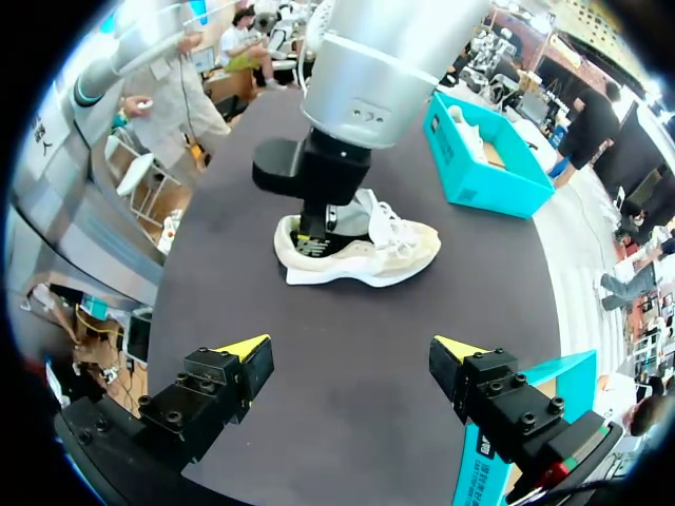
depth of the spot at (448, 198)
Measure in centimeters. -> 48.7
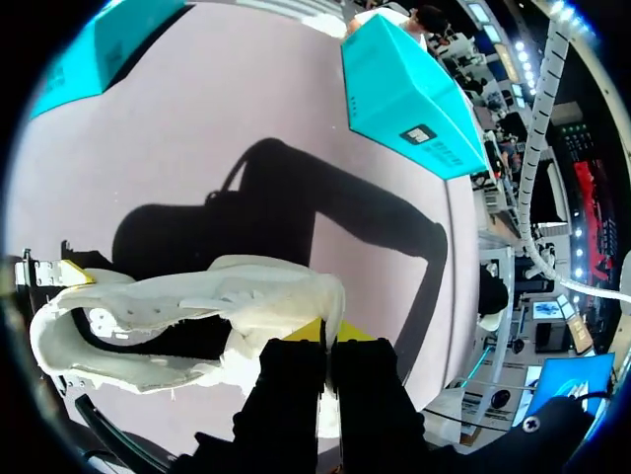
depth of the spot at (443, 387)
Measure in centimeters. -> 46.3
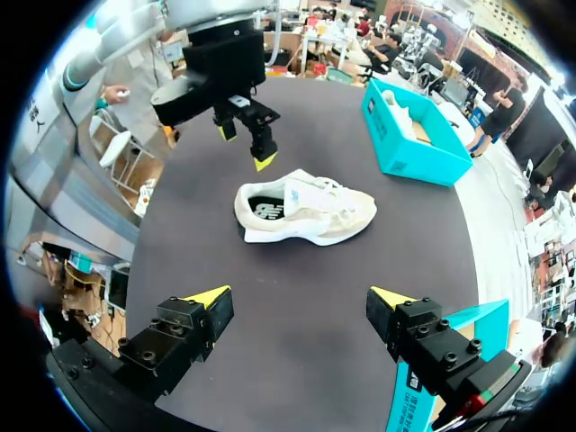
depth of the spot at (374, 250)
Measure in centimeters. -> 39.6
